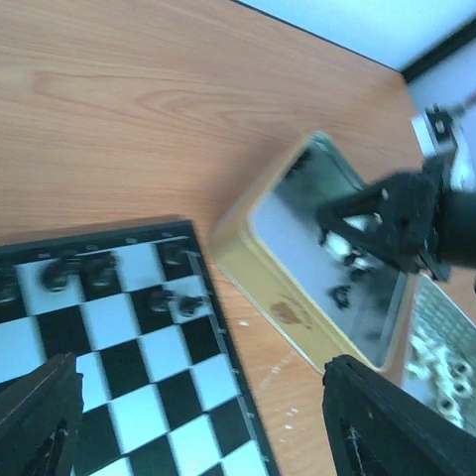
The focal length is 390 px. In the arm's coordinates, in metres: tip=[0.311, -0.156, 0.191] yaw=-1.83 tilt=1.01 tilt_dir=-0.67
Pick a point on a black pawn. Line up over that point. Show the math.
Black pawn: pixel (1, 285)
Spot straight below the gripper: (42, 408)
Offset right in the picture: about -0.039 m
Offset up in the picture: about 0.064 m
Picture right, in the arm's axes = (cos(yaw), sin(yaw)) = (cos(-1.83), sin(-1.83)) = (-0.256, -0.967)
Picture up, in the arm's axes = (-sin(yaw), cos(yaw)) = (0.967, -0.256)
Move = offset right * picture right + offset up * picture up = -0.039 * (-0.256, -0.967) + 0.064 * (0.967, -0.256) = (0.072, 0.021) m
Goal = tip + move = (0.311, -0.156) + (0.072, 0.021) = (0.383, -0.135) m
Length of the move = sqrt(0.072^2 + 0.021^2) = 0.075 m
Already lined up (within 0.02 m)? 0.075 >= 0.02, so no
